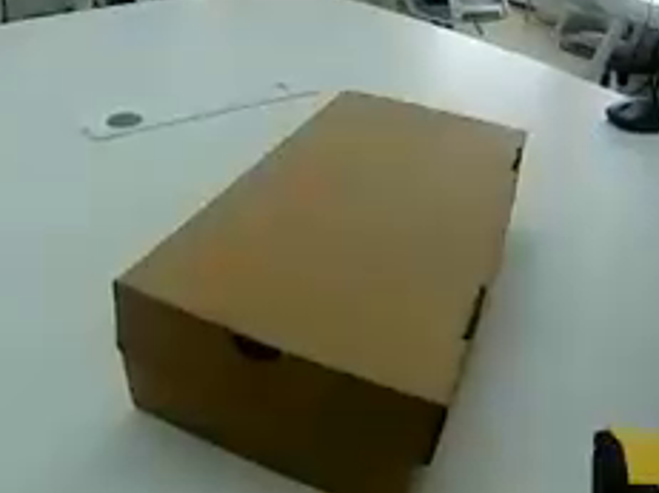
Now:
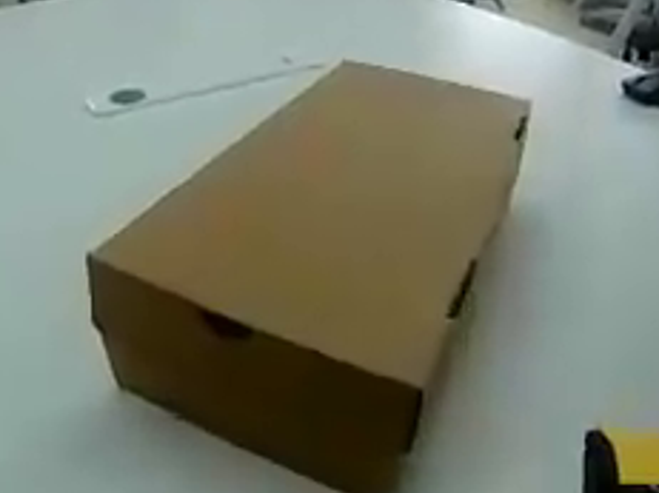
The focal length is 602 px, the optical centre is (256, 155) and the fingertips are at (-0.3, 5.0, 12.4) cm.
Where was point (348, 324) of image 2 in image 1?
[370, 346]
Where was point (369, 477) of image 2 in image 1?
[383, 489]
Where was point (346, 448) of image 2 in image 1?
[362, 462]
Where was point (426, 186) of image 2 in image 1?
[435, 215]
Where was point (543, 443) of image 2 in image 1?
[542, 455]
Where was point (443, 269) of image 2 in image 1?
[454, 294]
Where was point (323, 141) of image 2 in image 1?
[331, 169]
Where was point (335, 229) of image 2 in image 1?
[352, 256]
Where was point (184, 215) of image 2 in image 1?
[204, 242]
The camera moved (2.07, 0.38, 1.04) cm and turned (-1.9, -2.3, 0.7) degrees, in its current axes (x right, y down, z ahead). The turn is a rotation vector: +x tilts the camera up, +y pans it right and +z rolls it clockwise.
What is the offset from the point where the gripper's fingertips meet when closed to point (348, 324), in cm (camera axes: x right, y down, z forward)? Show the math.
Same point in image 1: (370, 346)
Lens distortion: small
Corrected for the turn = (370, 346) rotated by (1.9, 2.3, -0.7) degrees = (396, 324)
Shift in x = 396 − 348 = 48 px
Pixels from centre = 396 − 256 = 140 px
Depth = (focal length × move right − pixels from centre × move ahead) / shift = (602 × 2.07 − 140 × 1.04) / 48 = (1246.14 − 145.6) / 48 = 1100.54 / 48 = 22.9 cm
Right of the camera ≈ 3.6 cm
Down from the camera ≈ 6.7 cm
Offset = (right, down, depth) − fingertips = (3.6, 6.7, 22.9) − (-0.3, 5.0, 12.4) = (3.9, 1.7, 10.5) cm
Between the fingers? no
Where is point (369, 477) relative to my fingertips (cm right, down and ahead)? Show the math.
Same point in image 1: (383, 489)
Lens distortion: too large to triangulate
Estimated depth ≈ 22.9 cm
Right of the camera ≈ 4.8 cm
Down from the camera ≈ 13.8 cm
Offset = (right, down, depth) − fingertips = (4.8, 13.8, 22.9) − (-0.3, 5.0, 12.4) = (5.1, 8.8, 10.5) cm
Between the fingers? no
